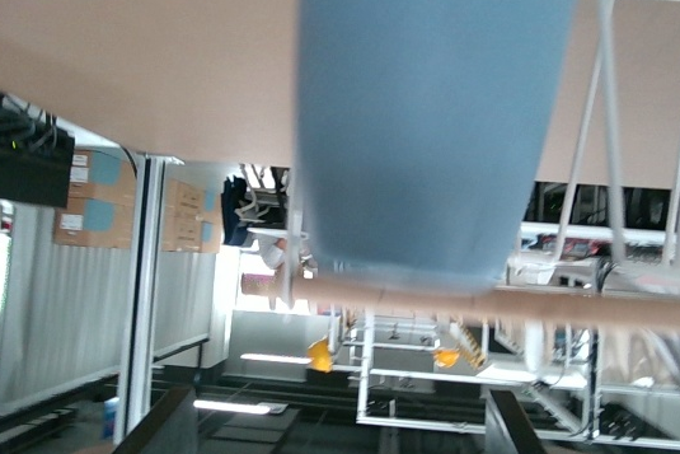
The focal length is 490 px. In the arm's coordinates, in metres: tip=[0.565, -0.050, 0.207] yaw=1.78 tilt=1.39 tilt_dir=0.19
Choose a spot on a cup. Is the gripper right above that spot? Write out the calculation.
Cup: pixel (431, 99)
Where the gripper would land: (363, 171)
Gap right in the image ≈ 0.023 m
Gap up in the image ≈ -0.004 m
Image right, in the arm's axes = (cos(yaw), sin(yaw)) = (cos(1.78), sin(1.78)) = (-0.208, 0.978)
Image up, in the arm's axes = (-sin(yaw), cos(yaw)) = (-0.978, -0.208)
Move = gap right × image right + gap up × image up = 0.023 × (-0.208, 0.978) + (-0.004) × (-0.978, -0.208) = (-0.001, 0.023) m
Target = tip + move = (0.565, -0.050) + (-0.001, 0.023) = (0.564, -0.027) m
Distance to move = √((-0.001)² + 0.023²) = 0.023 m
Lined up (within 0.02 m)? 0.023 ≥ 0.02, so no
